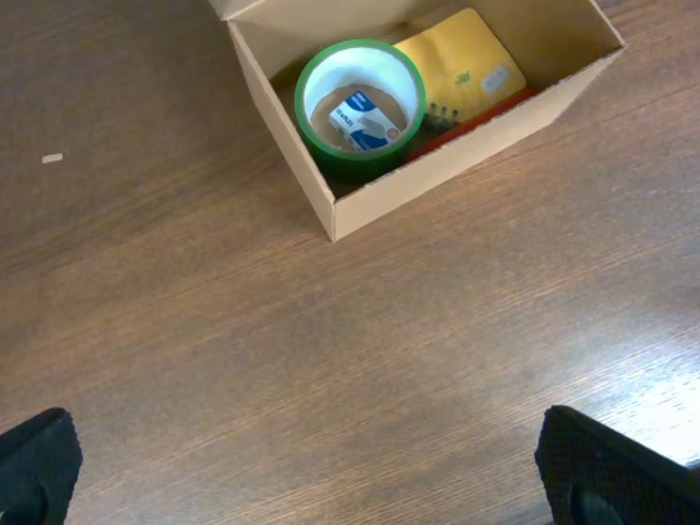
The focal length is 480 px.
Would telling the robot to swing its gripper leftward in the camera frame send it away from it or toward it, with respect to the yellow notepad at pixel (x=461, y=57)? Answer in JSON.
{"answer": "away from it"}

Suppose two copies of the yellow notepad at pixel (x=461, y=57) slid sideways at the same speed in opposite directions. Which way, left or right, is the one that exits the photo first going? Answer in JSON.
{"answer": "right"}

